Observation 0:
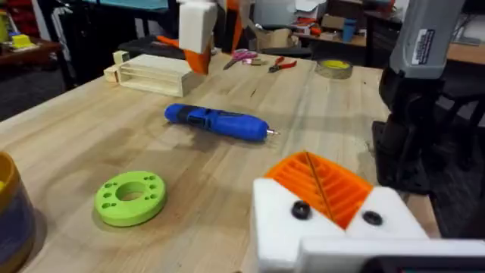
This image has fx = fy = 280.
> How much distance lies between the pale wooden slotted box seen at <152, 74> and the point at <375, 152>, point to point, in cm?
52.6 cm
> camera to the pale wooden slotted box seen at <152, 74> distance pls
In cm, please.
67.6 cm
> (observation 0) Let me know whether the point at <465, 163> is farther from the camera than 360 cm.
nope
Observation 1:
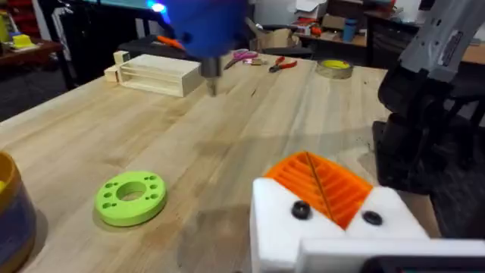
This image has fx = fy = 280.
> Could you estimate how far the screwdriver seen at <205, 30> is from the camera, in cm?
12.5 cm
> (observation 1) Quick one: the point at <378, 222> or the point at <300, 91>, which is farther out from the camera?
the point at <300, 91>
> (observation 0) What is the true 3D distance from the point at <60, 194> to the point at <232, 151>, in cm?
26.3 cm
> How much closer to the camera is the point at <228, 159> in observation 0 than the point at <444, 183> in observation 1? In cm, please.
106.5 cm
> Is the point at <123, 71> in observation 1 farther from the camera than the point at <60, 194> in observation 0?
yep
